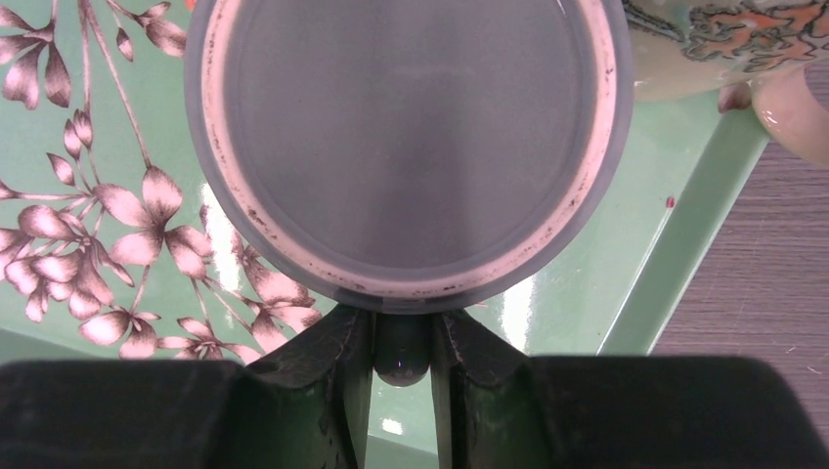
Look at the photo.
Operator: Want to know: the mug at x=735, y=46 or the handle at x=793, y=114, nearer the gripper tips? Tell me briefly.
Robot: Closer one's the mug.
